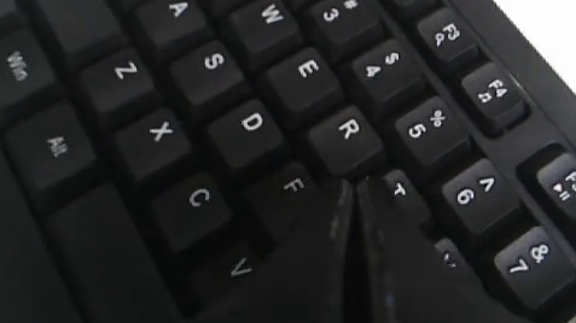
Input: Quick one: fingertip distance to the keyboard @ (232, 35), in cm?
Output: Distance is 6.4 cm.
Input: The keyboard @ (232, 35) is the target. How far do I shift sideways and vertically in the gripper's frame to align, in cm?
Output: Go 3.0 cm to the left and 3.3 cm up.
